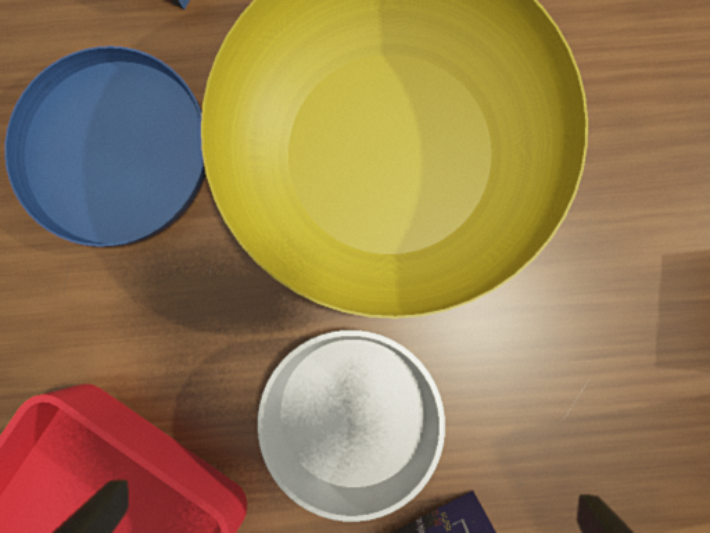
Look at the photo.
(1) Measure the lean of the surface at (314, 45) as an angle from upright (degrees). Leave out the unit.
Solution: 51
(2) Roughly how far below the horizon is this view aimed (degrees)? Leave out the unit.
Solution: 85
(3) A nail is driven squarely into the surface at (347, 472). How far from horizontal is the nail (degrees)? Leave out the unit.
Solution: 90
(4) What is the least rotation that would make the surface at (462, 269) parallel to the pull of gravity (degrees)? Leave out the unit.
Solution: 46
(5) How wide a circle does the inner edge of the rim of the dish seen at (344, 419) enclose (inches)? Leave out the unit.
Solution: 3
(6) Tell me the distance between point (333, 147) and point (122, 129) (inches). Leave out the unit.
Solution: 5
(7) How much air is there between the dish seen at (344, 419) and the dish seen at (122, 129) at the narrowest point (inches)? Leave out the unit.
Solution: 4
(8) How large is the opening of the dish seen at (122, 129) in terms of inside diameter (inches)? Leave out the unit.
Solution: 4
